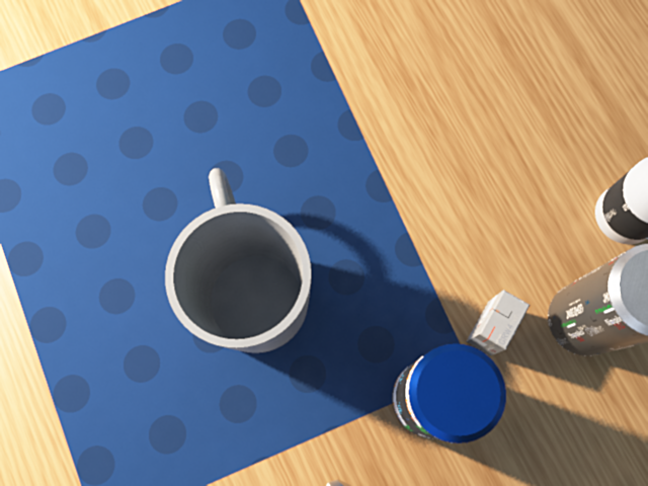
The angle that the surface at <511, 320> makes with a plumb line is 90°.
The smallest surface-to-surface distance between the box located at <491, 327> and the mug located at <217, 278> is 11 cm.
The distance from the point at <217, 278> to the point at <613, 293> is 28 cm.
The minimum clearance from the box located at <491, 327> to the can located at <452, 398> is 2 cm.
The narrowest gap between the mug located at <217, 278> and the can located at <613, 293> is 17 cm.
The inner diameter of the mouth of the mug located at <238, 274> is 8 cm.
